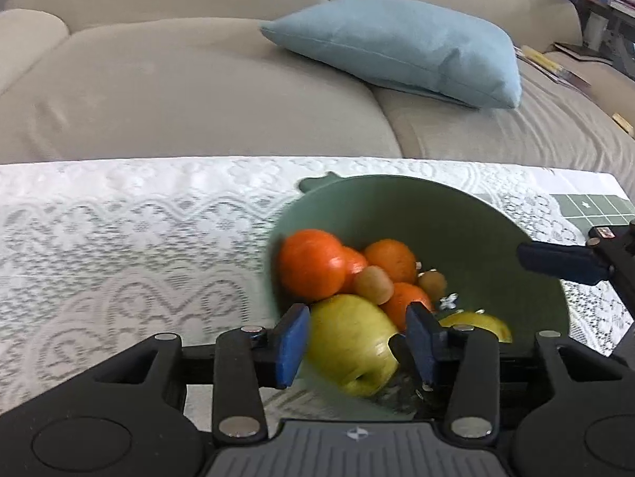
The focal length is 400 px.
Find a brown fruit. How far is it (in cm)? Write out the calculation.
Position in the image: (373, 283)
Endpoints: (360, 273), (387, 300)
Size in pixels = sqrt((387 - 360)^2 + (300 - 273)^2) = 38 px
Actual size: about 2.5 cm
Depth = focal length * actual size / size in pixels = 400 * 2.5 / 38 = 26.3 cm
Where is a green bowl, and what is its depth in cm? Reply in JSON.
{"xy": [459, 235], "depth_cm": 31.4}
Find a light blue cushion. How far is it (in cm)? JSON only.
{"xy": [402, 44], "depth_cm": 59.8}
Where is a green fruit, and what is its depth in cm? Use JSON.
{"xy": [350, 331], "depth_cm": 21.4}
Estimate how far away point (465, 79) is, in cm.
59.4
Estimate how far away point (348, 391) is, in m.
0.209
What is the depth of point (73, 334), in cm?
22.8
